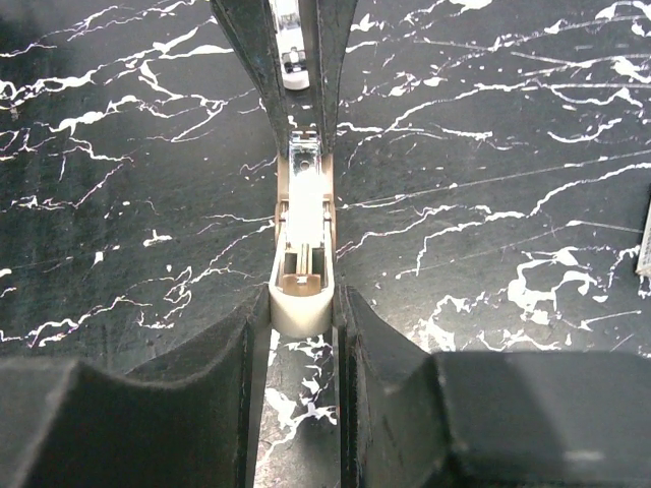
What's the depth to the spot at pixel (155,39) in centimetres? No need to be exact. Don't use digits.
twenty-seven centimetres
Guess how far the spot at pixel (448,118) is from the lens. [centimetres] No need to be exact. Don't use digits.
twenty-three centimetres
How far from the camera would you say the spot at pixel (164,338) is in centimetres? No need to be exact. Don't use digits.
twenty centimetres
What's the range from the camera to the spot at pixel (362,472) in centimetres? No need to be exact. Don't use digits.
eight centimetres
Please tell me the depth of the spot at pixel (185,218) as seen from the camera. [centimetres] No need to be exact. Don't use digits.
twenty-three centimetres
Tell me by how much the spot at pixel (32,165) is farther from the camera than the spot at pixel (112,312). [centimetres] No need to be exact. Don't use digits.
four centimetres
